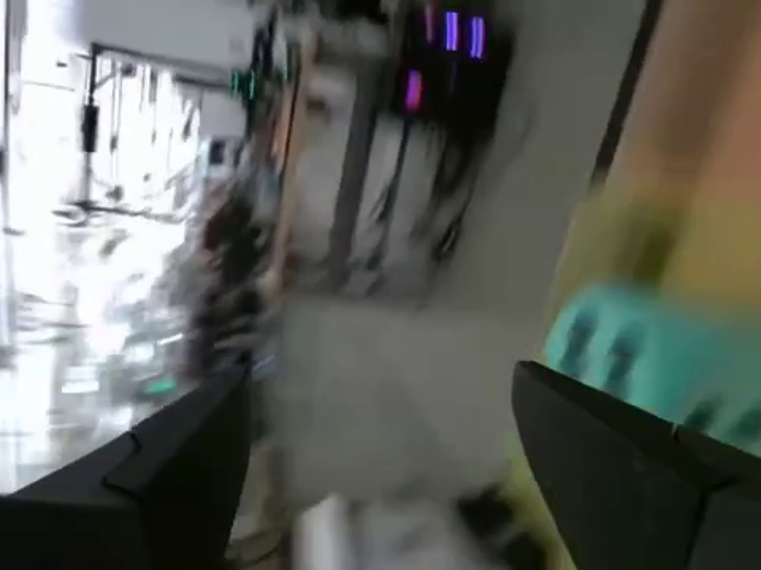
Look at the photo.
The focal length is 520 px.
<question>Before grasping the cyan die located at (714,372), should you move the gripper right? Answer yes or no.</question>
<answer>Yes</answer>
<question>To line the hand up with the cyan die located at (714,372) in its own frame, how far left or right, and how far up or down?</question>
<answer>144 millimetres right / 46 millimetres down</answer>
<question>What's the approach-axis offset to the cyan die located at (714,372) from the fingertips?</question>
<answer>About 86 millimetres</answer>
